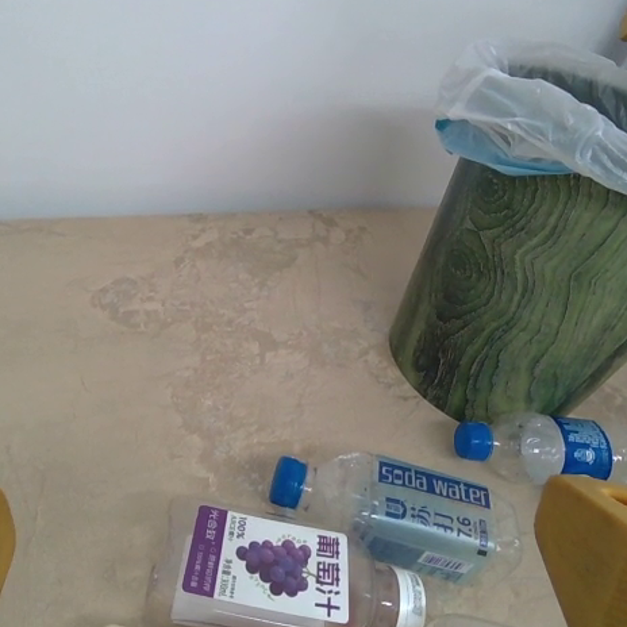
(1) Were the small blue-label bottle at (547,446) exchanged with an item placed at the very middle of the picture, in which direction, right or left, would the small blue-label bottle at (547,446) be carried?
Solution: Left.
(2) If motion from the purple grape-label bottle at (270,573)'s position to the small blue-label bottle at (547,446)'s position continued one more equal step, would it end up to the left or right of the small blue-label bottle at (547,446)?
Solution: Right.
